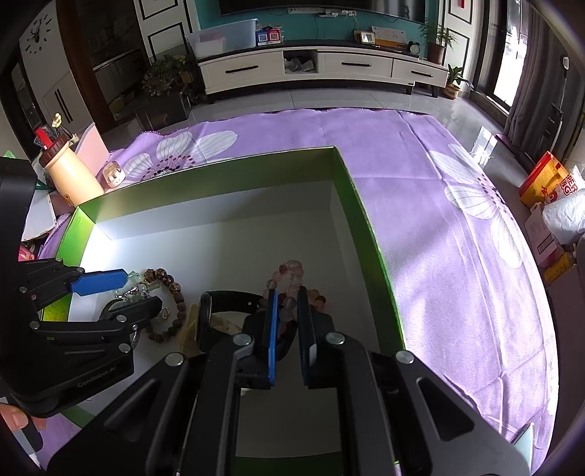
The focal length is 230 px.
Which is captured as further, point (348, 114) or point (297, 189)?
point (348, 114)

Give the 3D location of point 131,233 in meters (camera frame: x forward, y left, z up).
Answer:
(0.217, 0.184, 0.006)

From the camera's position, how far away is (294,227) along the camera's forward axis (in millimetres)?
212

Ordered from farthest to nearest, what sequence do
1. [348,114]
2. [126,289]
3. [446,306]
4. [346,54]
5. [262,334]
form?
[346,54]
[348,114]
[126,289]
[446,306]
[262,334]

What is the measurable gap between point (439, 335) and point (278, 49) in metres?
1.716

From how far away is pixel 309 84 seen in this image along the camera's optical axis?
4.674ft

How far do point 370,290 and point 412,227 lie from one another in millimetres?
118

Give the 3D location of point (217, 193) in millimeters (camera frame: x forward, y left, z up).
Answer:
(191, 63, 40)

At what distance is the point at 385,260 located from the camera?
0.188 metres

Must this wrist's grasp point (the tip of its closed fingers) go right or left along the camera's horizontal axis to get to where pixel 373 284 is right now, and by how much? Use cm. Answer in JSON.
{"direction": "right", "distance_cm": 4.7}

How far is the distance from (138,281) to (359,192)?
0.835 ft

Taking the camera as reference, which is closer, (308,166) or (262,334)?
(262,334)

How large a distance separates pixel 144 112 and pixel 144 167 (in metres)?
1.445

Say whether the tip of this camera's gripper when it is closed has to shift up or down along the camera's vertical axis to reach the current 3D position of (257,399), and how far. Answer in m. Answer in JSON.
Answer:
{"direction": "down", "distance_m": 0.080}

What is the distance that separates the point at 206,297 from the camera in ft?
0.418

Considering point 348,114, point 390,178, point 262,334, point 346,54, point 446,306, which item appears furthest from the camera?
point 346,54

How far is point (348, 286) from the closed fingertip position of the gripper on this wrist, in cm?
6.6

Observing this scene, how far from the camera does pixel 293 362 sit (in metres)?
0.147

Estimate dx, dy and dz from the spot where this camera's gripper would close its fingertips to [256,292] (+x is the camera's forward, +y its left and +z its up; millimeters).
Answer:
(51, 27, -8)

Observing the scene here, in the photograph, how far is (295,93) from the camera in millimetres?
1418

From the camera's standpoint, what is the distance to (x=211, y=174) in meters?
0.172

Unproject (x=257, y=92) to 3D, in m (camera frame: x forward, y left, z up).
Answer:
(1.465, 0.243, 1.122)

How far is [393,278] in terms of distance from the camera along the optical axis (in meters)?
0.177

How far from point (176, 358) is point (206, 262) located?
0.143 metres

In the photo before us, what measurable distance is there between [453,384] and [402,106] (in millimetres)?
1757

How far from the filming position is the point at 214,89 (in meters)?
1.341
